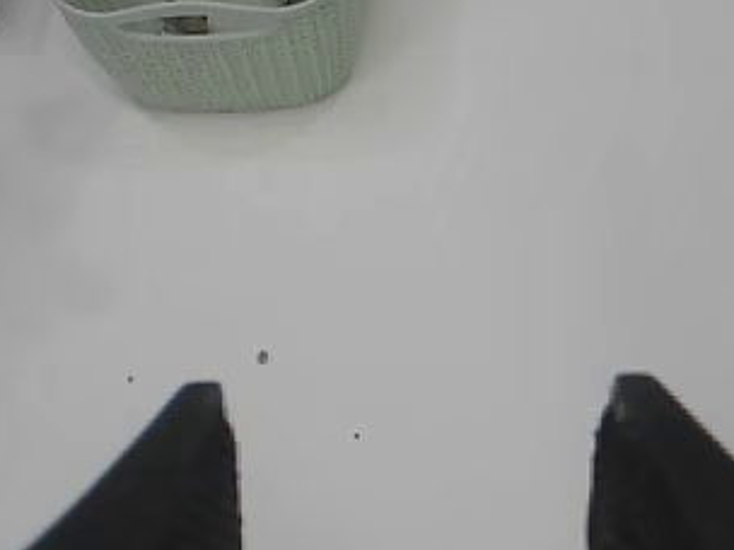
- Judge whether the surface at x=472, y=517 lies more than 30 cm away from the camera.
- Yes
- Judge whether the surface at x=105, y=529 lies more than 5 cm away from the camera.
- Yes
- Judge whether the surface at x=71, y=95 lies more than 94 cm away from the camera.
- No
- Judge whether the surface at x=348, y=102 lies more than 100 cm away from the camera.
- No
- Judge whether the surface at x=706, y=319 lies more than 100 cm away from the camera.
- No
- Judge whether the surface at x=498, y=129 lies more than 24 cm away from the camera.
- Yes
